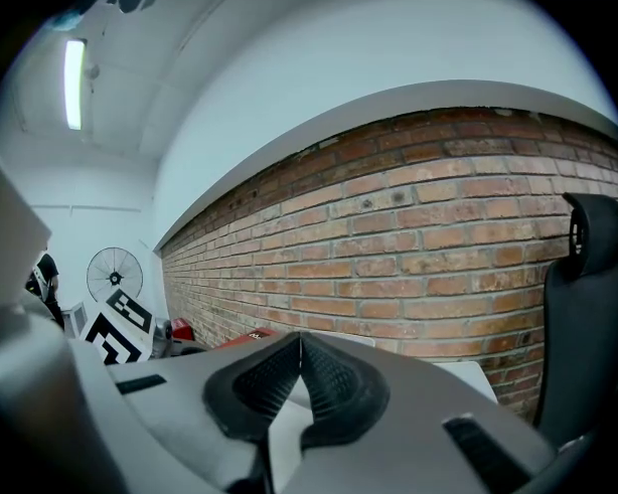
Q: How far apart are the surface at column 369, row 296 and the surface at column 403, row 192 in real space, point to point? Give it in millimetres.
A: 284 millimetres
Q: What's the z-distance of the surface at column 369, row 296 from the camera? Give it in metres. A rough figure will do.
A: 0.38 metres
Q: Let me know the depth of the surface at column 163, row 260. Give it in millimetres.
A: 1706 millimetres
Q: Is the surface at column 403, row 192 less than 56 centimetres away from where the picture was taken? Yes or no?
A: yes
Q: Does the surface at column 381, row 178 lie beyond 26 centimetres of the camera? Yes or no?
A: yes
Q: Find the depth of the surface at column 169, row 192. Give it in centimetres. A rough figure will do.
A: 91 centimetres
